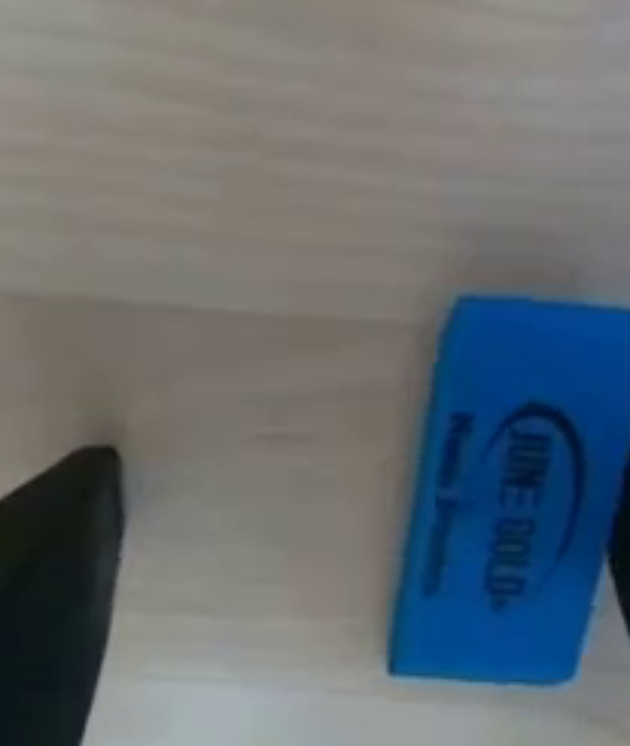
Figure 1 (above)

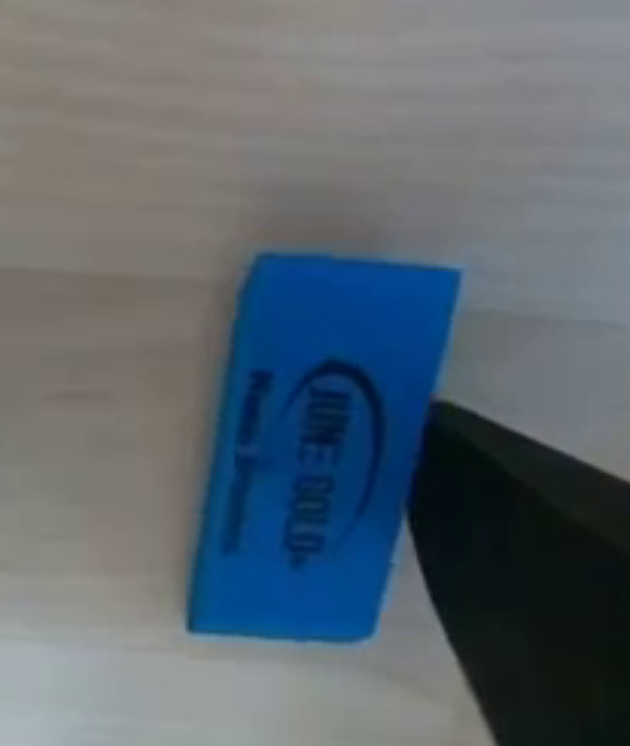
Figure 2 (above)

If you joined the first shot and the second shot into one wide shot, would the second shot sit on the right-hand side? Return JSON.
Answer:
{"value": "yes"}
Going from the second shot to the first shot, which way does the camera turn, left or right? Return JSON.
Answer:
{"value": "left"}
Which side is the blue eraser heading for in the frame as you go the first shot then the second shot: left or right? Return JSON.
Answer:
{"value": "left"}
